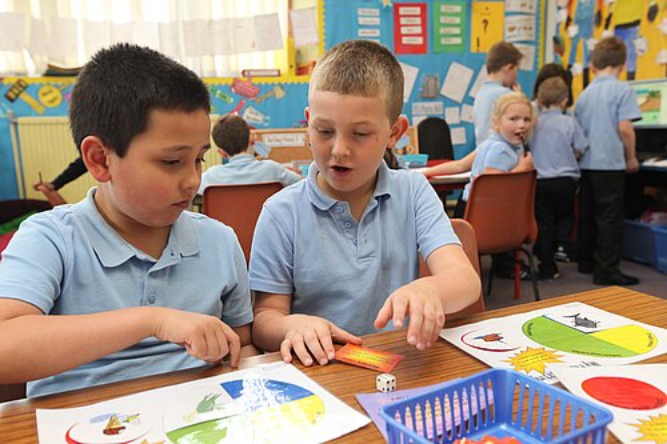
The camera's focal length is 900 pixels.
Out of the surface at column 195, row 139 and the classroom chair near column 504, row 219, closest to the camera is the surface at column 195, row 139.
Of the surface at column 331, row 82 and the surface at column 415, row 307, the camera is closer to the surface at column 415, row 307.
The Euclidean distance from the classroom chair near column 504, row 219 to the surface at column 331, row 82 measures two hundred eight centimetres.
